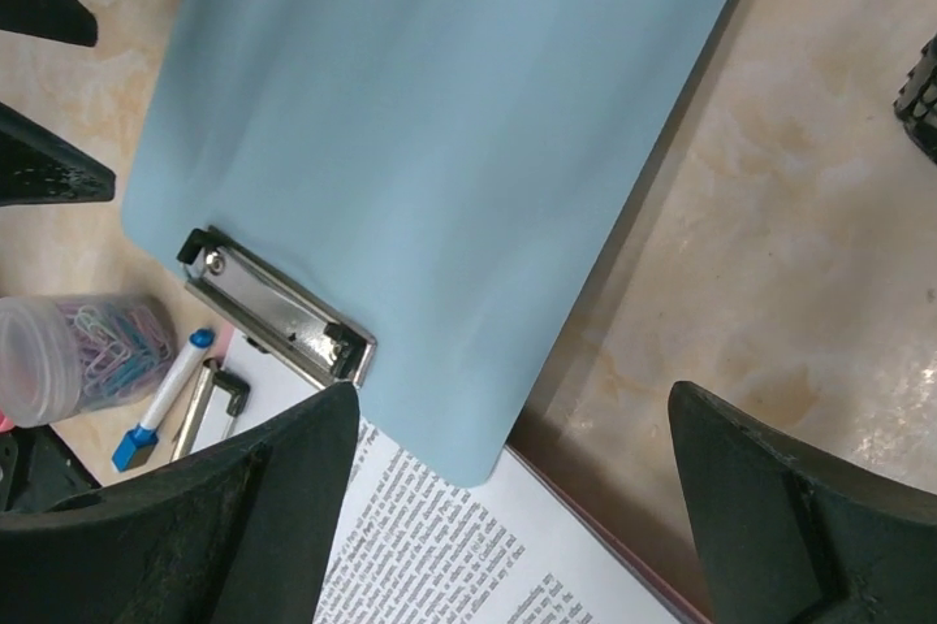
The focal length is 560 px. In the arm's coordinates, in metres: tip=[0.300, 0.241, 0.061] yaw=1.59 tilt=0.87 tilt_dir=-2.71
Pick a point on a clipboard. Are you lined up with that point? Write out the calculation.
Clipboard: at (396, 146)
Going straight down, the gripper lands at: (576, 364)
Gap right in the image ≈ -0.064 m
Gap up in the image ≈ 0.075 m
Image right, in the arm's axes = (cos(yaw), sin(yaw)) = (cos(1.59), sin(1.59)) = (-0.019, 1.000)
Image up, in the arm's axes = (-sin(yaw), cos(yaw)) = (-1.000, -0.019)
Move = gap right · image right + gap up · image up = -0.064 · (-0.019, 1.000) + 0.075 · (-1.000, -0.019) = (-0.074, -0.065) m
Target = tip + move = (0.300, 0.241) + (-0.074, -0.065) = (0.226, 0.176) m
Length of the move = √((-0.074)² + (-0.065)²) = 0.098 m
Lined up (within 0.02 m)? 0.098 ≥ 0.02, so no
